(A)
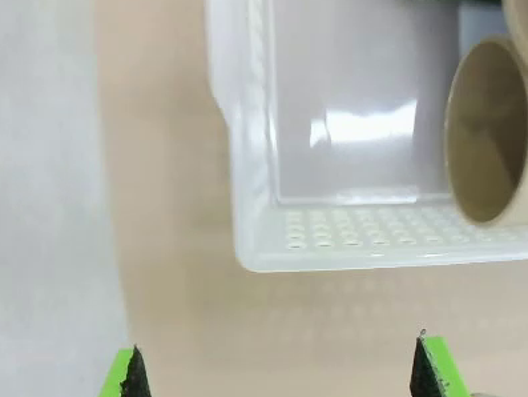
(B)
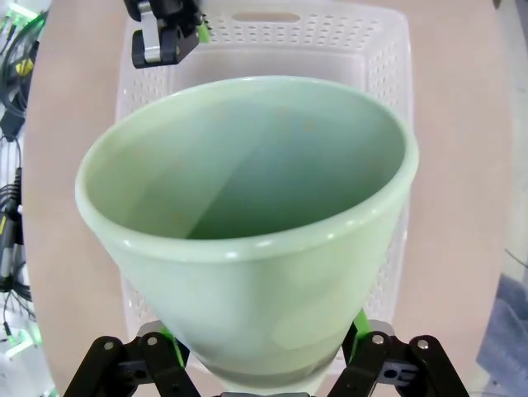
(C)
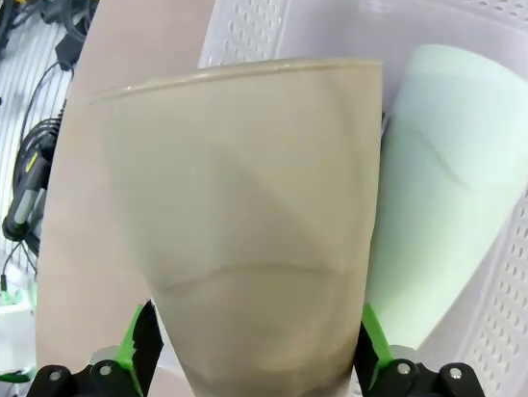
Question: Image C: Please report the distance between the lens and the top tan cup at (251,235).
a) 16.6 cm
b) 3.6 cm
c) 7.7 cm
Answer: c

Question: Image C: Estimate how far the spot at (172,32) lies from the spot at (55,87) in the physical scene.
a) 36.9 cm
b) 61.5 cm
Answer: a

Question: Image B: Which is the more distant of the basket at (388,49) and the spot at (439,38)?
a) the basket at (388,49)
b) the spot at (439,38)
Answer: b

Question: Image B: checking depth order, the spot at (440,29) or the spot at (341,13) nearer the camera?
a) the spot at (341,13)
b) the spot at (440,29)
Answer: a

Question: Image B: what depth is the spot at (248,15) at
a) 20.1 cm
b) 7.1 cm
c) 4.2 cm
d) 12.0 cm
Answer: a

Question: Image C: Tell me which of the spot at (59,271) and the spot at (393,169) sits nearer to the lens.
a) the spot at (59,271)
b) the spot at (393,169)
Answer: b

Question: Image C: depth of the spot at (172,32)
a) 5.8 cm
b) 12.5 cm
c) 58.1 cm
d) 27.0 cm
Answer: d

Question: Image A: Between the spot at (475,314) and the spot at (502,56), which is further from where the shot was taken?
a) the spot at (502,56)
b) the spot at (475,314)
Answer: b

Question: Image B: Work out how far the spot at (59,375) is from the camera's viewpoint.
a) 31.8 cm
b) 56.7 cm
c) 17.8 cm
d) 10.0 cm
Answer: a

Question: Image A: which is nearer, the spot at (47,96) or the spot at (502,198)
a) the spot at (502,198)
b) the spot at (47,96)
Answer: a

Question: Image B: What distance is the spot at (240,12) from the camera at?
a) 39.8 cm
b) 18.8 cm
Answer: b

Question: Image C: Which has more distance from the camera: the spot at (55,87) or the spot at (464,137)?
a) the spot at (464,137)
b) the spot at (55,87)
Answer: b

